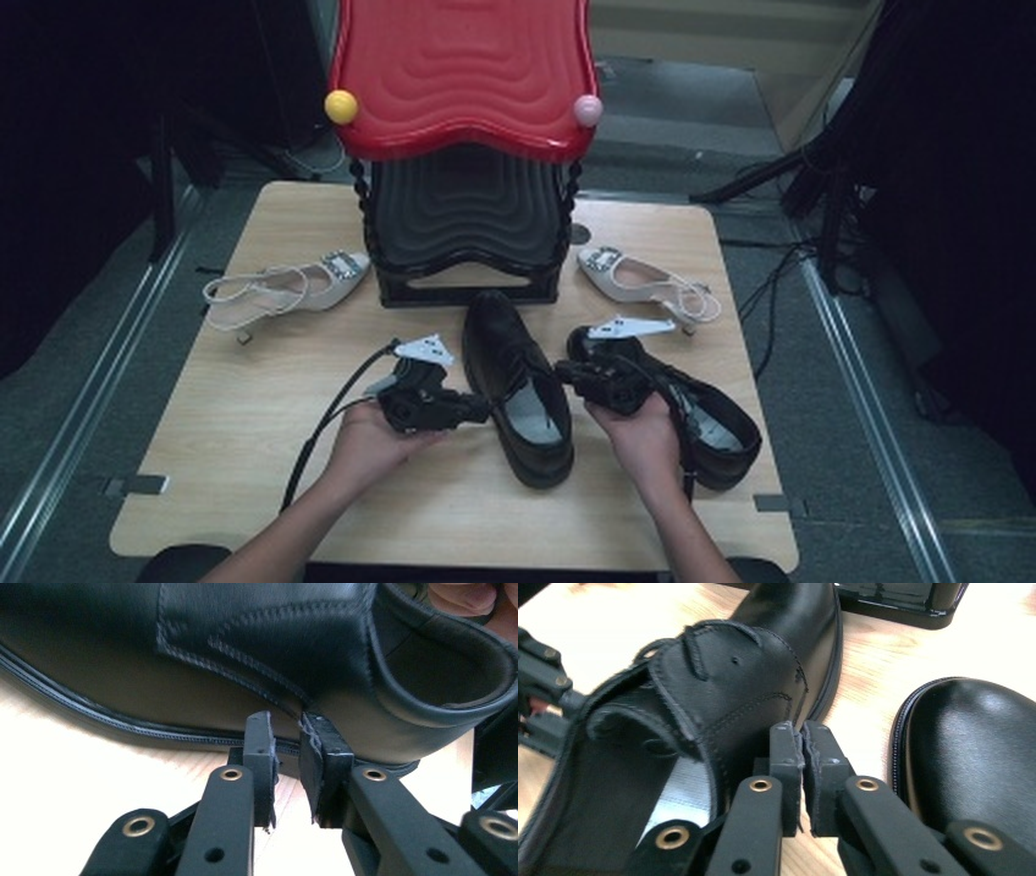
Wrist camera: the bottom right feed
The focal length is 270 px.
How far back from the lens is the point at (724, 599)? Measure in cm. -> about 27.3 centimeters
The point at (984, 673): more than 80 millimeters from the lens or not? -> yes
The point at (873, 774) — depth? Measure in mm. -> about 158 millimeters
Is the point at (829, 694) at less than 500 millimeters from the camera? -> yes
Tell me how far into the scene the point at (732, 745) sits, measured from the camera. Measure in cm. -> about 8.4 centimeters
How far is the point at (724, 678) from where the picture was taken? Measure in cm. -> about 8.6 centimeters
